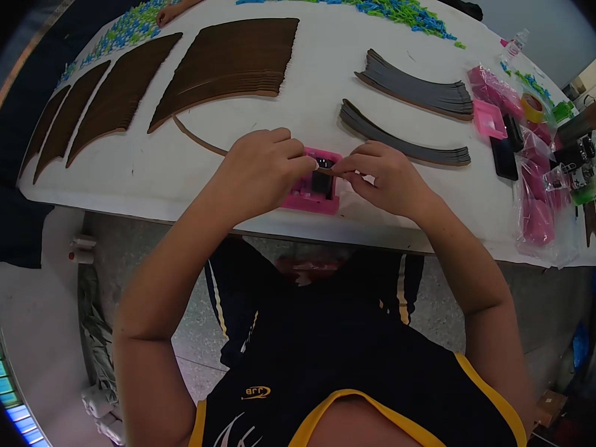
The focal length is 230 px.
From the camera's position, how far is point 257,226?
0.43 m

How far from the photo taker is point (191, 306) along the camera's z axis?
1.04m

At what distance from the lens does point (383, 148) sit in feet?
0.96

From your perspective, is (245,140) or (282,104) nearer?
(245,140)

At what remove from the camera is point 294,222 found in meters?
0.42

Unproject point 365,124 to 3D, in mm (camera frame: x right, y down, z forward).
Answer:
(126, -188, 391)

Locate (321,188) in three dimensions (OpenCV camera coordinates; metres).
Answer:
(0.035, -0.052, 0.340)

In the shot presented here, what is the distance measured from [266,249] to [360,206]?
0.75 metres

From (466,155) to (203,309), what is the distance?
121.4cm

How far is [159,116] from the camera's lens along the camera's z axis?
15.52 inches

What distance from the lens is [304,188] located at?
1.090 ft

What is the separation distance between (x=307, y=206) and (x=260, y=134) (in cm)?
13.5

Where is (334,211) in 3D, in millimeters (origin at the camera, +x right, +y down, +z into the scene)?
(57, -19, 354)

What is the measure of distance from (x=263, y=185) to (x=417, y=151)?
1.064 feet

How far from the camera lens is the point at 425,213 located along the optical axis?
0.28 meters

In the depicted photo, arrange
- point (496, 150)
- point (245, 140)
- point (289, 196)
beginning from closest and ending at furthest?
point (245, 140), point (289, 196), point (496, 150)

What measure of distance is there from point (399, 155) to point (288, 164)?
154 millimetres

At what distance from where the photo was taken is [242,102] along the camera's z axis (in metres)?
0.40

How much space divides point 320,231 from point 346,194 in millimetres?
93

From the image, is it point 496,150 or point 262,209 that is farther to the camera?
point 496,150

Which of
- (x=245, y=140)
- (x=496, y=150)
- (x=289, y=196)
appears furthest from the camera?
(x=496, y=150)

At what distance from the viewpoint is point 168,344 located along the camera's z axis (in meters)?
0.25
